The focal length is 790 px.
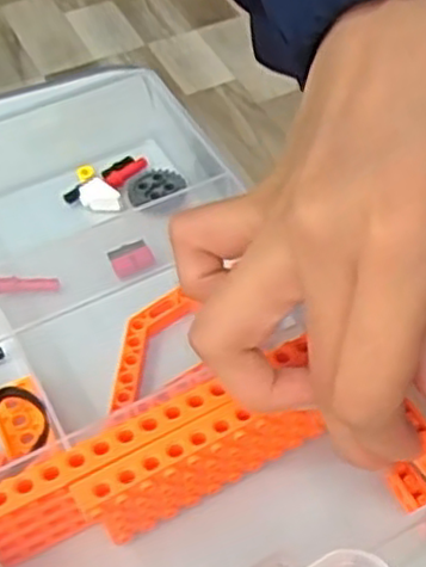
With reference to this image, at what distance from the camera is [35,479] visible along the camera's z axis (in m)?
0.238

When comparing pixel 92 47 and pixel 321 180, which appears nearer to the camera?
pixel 321 180

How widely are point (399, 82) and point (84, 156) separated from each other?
205 mm

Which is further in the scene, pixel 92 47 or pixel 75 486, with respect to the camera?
pixel 92 47

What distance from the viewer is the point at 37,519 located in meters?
0.241

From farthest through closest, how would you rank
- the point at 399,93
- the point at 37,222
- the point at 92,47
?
the point at 92,47 → the point at 37,222 → the point at 399,93

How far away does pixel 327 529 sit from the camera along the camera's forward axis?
25.5 cm

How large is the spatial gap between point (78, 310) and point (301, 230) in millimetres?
143

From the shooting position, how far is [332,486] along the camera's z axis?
26.3cm

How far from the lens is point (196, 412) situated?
24.9cm

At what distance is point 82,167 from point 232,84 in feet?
3.555

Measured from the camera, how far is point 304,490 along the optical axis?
0.263 meters

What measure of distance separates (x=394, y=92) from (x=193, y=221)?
2.68 inches

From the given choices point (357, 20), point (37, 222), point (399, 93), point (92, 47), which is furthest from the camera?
point (92, 47)

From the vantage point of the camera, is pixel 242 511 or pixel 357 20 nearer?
pixel 357 20

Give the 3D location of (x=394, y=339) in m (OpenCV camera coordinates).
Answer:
(0.045, 0.014, 0.190)

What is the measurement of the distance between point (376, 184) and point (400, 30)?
47 millimetres

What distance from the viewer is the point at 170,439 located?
0.243 m

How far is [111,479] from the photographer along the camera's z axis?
0.236m

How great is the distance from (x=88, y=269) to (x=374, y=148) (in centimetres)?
16.8

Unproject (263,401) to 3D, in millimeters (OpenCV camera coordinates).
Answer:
(15, 34, 227)

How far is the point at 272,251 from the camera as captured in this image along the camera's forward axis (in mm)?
216

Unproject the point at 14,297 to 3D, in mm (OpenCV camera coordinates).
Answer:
(-77, 7, 326)
